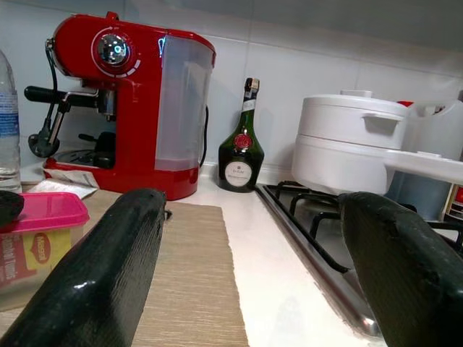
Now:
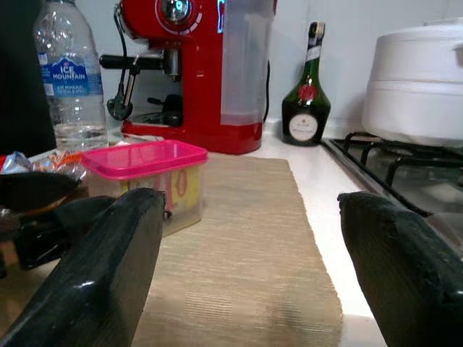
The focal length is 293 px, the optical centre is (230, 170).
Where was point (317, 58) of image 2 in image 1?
[252, 110]
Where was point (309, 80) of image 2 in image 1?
[245, 130]
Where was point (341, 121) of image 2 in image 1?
[274, 168]
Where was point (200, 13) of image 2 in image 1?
[139, 59]
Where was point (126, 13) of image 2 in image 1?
[59, 50]
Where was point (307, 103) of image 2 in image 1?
[243, 151]
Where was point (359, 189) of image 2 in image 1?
[286, 240]
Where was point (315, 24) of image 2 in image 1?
[250, 79]
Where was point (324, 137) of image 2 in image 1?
[258, 183]
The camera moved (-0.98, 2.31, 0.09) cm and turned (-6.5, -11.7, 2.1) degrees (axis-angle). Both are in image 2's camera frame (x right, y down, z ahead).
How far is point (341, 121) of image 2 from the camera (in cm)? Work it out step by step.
Same point in image 1: (274, 168)
Lens distortion: small
Corrected for the turn = (274, 168) rotated by (6.5, 11.7, -2.1) degrees = (338, 131)
Shift in y = 131 − 121 = 10 px
Pixels from centre = 131 − 170 = -39 px
Depth = (focal length × move down − pixels from centre × move ahead) ÷ shift = (293 × 2.31 − (-39) × 0.09) ÷ 10 = (676.83 − (-3.51)) ÷ 10 = 680.34 ÷ 10 = 68.0 cm
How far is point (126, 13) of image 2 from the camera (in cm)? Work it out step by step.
Same point in image 1: (59, 50)
Lens distortion: small
Corrected for the turn = (59, 50) rotated by (6.5, 11.7, -2.1) degrees = (121, 28)
Shift in y = 28 − 13 = 15 px
Pixels from centre = 28 − 170 = -142 px
Depth = (focal length × move down − pixels from centre × move ahead) ÷ shift = (293 × 2.31 − (-142) × 0.09) ÷ 15 = (676.83 − (-12.78)) ÷ 15 = 689.61 ÷ 15 = 46.0 cm
